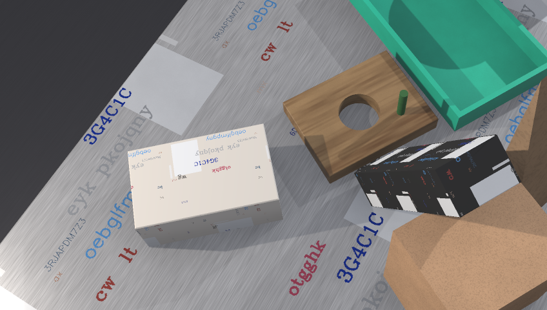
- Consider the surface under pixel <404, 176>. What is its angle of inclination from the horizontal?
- 90°
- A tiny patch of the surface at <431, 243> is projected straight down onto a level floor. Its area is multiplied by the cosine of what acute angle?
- 0°
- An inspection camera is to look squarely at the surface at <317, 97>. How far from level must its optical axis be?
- 90°
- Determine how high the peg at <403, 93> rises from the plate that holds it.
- 3.1 centimeters
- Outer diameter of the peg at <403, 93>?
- 0.7 centimeters
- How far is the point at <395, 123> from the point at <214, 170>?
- 16.5 centimeters
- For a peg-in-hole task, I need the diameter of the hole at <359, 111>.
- 3.7 centimeters
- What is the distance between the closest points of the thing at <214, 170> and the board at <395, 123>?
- 3.0 centimeters
